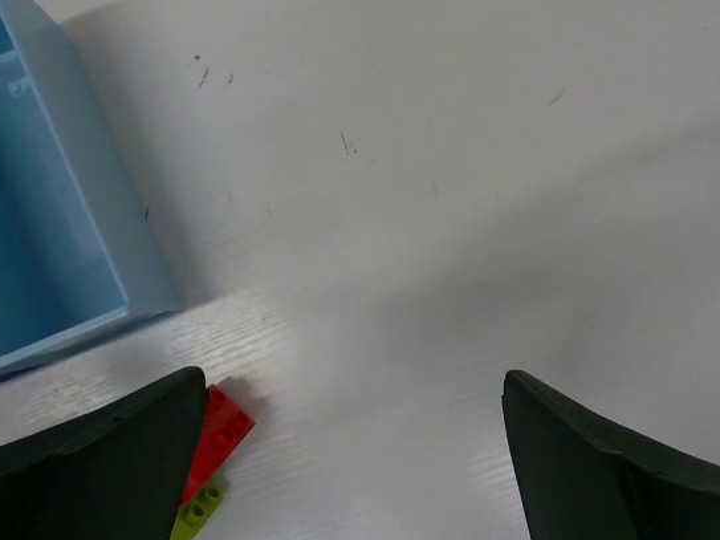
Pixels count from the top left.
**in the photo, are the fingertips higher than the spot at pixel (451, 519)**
Yes.

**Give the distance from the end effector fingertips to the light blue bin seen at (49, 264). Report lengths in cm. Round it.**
22cm in a straight line.

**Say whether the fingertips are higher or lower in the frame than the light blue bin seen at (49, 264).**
In the frame, the fingertips appear lower than the light blue bin seen at (49, 264).

